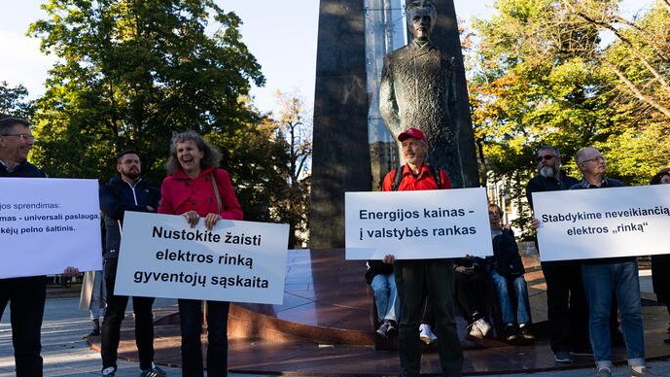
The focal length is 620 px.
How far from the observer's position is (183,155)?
436 centimetres

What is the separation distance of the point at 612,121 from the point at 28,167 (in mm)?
29221

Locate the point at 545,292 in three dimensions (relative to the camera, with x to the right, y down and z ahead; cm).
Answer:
(249, 124, 743)

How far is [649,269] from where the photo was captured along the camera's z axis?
2264 cm

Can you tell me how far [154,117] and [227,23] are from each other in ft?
20.1

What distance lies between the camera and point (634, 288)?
485 centimetres

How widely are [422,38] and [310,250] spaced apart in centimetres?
771

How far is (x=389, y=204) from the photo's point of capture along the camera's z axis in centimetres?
473

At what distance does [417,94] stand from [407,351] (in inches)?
130

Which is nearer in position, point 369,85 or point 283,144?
point 369,85

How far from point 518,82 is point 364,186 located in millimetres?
17405

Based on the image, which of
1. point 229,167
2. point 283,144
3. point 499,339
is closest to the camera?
point 499,339

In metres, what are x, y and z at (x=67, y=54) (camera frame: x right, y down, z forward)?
(-10.92, -5.46, 25.03)

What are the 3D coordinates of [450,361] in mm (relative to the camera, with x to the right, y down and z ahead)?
(858, 1289, 4615)

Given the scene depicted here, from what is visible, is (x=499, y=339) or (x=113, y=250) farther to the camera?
(x=499, y=339)

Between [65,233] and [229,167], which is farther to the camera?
[229,167]

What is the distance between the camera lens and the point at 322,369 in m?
5.50

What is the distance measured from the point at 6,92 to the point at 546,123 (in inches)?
1138

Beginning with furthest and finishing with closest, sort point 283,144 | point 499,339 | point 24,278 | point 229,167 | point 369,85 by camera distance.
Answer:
point 283,144 → point 229,167 → point 369,85 → point 499,339 → point 24,278

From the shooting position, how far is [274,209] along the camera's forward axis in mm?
38843

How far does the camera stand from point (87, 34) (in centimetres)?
2493

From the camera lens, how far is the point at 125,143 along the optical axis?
24.9m

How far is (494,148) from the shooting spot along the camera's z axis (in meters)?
32.0
